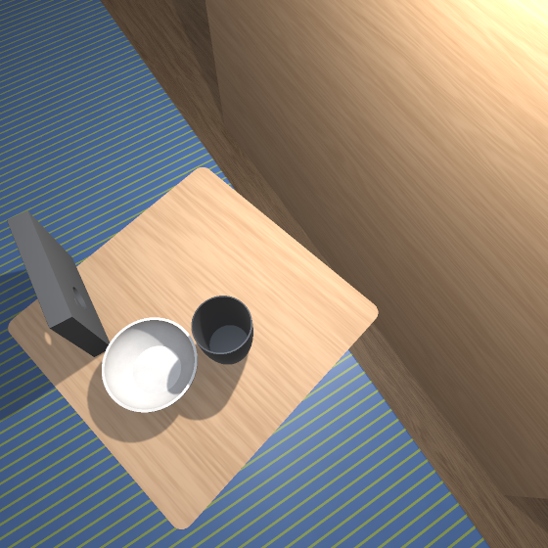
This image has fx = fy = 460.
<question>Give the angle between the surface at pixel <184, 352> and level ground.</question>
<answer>Approx. 46°.</answer>
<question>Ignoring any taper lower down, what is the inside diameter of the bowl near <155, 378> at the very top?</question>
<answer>Approx. 12.8 centimeters.</answer>
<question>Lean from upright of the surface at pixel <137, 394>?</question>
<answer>Approx. 47°.</answer>
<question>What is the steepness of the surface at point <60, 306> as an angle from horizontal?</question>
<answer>Approx. 0°.</answer>
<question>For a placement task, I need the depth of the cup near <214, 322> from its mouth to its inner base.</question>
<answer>Approx. 10.1 centimeters.</answer>
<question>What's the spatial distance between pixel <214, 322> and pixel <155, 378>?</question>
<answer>Approx. 12.1 centimeters.</answer>
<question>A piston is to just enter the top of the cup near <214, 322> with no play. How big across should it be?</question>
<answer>Approx. 7.9 centimeters.</answer>
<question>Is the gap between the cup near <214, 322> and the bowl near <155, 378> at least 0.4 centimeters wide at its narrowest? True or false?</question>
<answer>True.</answer>
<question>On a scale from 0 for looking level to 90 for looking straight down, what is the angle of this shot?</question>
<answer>Approx. 66°.</answer>
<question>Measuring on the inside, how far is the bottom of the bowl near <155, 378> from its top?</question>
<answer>Approx. 4.3 centimeters.</answer>
